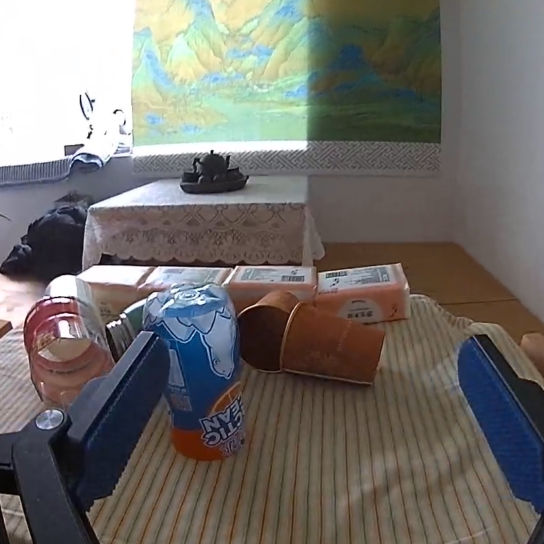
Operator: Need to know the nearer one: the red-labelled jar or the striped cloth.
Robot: striped cloth
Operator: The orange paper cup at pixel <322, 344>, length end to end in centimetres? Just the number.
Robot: 8.6
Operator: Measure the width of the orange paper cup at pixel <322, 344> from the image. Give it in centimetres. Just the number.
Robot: 5.6
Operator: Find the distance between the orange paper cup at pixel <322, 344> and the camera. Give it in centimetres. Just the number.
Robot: 34.1
